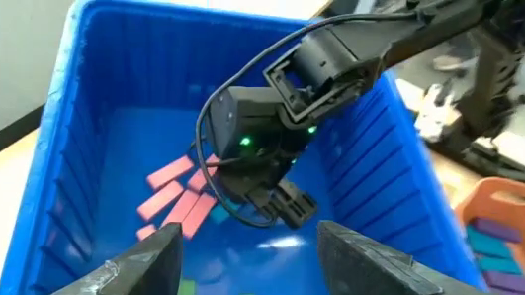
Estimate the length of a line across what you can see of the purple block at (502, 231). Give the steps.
True span ≈ 8.7 cm
Opposite edges: (472, 220), (520, 238)
Apparent span = √((520 - 472)² + (238 - 220)²) = 51 px
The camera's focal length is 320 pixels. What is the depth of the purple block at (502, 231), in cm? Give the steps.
Depth = focal length · true span / apparent span = 320 · 8.7 / 51 = 54.6 cm
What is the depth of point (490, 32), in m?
0.375
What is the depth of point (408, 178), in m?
0.382
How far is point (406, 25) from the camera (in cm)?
29.9
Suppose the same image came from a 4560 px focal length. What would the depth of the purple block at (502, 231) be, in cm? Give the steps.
Depth = focal length · true span / apparent span = 4560 · 8.7 / 51 = 777.9 cm
